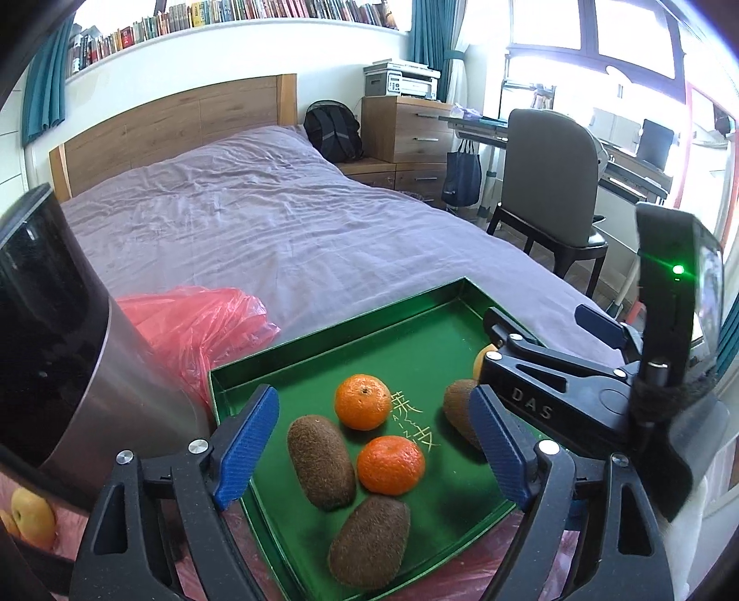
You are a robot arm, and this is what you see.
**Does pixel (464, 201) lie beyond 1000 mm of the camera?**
Yep.

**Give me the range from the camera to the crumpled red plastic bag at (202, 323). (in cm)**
About 25 cm.

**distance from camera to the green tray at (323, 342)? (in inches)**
About 11 in.

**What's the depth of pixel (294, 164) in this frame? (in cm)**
About 102 cm.

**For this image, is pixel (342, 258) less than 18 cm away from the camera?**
Nope.

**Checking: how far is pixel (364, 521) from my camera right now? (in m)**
About 0.14 m.

